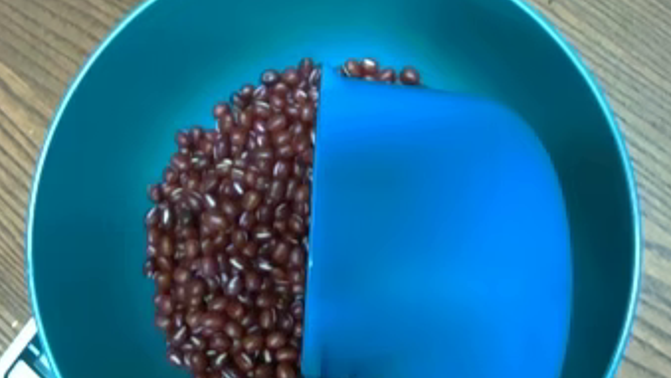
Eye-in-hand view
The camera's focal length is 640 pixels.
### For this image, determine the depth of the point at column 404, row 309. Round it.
10 centimetres

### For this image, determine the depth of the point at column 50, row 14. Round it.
30 centimetres

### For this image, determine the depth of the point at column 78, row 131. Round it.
19 centimetres

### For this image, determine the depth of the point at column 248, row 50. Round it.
23 centimetres

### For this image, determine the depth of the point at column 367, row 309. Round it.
10 centimetres

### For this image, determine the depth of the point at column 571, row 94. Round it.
18 centimetres

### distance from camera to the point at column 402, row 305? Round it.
10 centimetres

